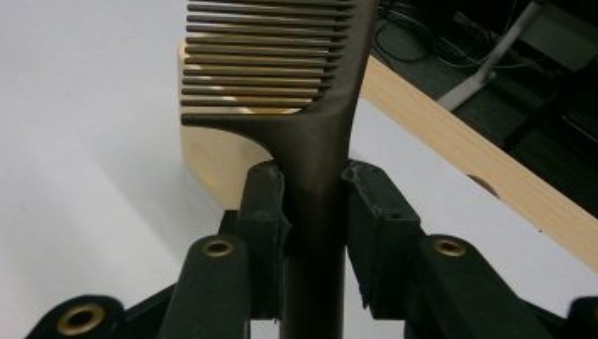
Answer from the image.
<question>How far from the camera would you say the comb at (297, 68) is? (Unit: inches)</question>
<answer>3.9 inches</answer>
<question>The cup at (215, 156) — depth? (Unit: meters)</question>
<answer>0.226 meters</answer>
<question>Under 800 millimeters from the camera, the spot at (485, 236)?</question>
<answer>yes</answer>
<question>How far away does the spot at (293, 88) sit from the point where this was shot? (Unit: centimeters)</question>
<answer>9.8 centimeters</answer>
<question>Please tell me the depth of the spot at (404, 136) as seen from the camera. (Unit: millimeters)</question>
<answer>359 millimeters</answer>
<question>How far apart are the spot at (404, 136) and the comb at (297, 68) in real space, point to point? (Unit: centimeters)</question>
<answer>27.9 centimeters</answer>
